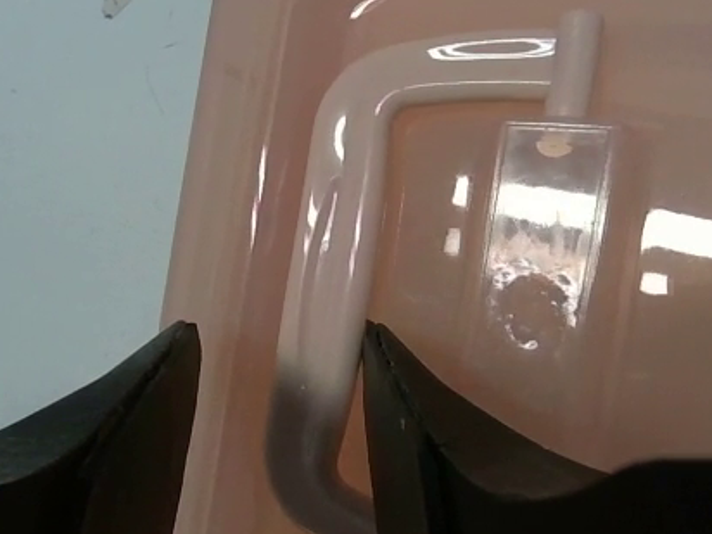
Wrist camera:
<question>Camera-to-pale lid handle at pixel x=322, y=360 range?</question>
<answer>143 mm.</answer>
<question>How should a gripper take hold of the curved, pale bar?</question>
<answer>Close the fingers on either side of its long straight section and grip it firmly.</answer>
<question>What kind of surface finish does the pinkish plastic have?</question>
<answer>It is smooth and glossy, with bright white reflections.</answer>
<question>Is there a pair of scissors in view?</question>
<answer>No, there isn't.</answer>
